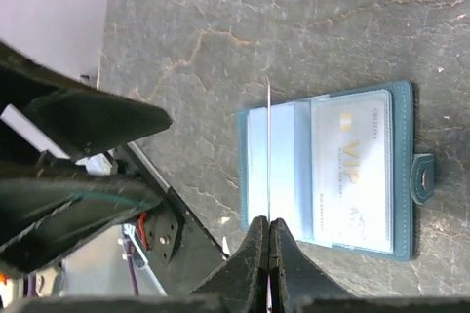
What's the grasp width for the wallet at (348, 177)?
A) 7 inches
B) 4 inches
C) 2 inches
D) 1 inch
B)

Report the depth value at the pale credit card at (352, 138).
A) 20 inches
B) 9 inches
B)

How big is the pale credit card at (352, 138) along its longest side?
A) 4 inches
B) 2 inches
A)

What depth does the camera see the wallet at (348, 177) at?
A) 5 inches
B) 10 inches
B)

